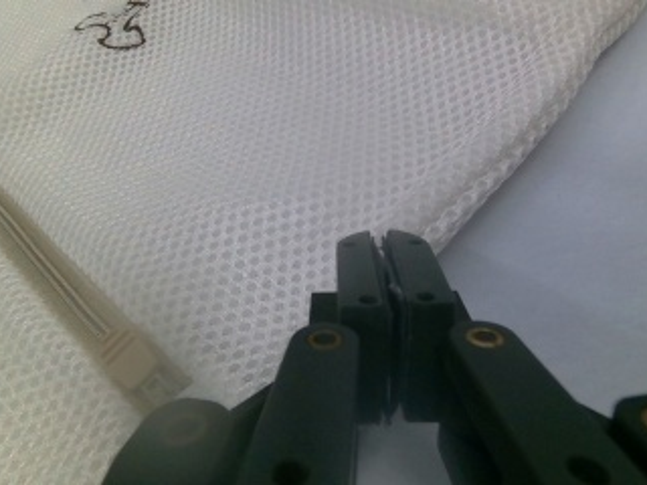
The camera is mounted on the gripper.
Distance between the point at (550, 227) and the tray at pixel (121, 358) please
I don't see the tray anywhere in the frame.

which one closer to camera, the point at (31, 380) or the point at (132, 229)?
Pretty sure it's the point at (31, 380).

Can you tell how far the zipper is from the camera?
It's roughly 13.8 cm from the lens.

